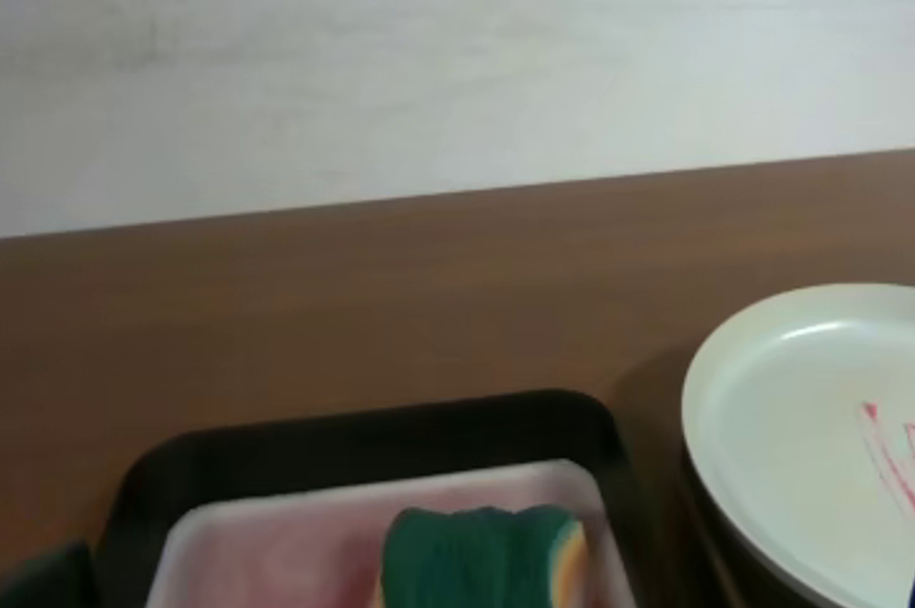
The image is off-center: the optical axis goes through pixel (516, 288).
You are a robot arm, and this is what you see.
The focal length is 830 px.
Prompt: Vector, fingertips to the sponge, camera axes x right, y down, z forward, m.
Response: (-0.011, 0.060, 0.169)

